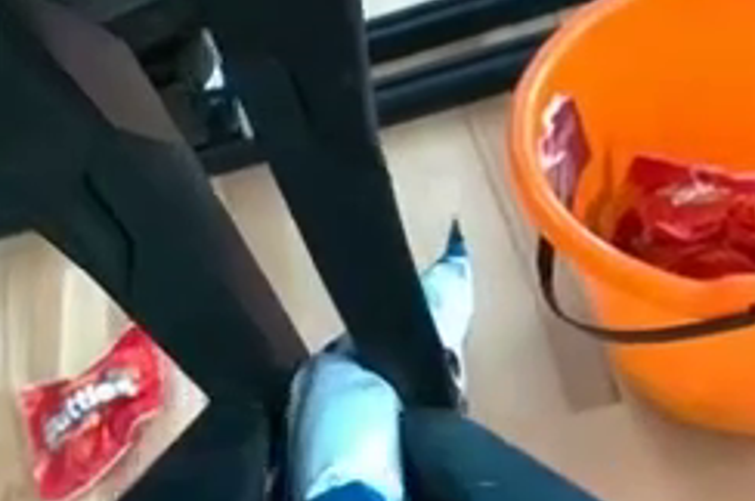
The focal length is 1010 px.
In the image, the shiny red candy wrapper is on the left.
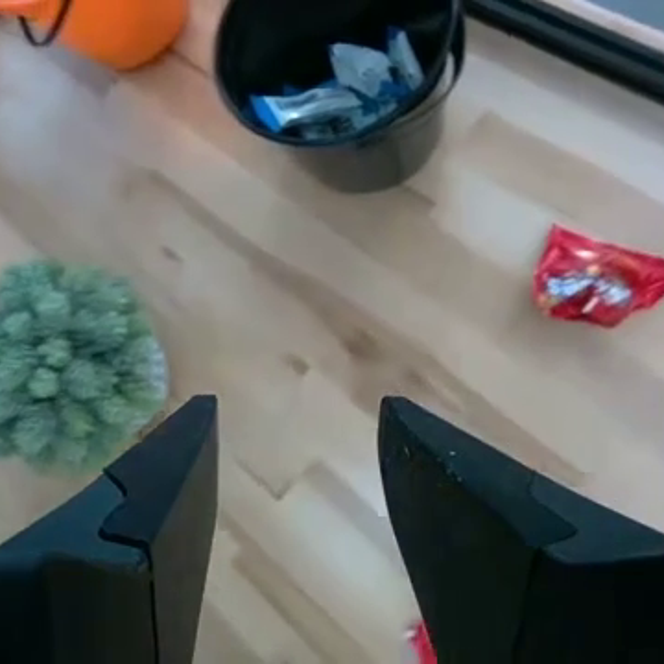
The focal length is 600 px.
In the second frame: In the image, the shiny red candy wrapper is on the right.
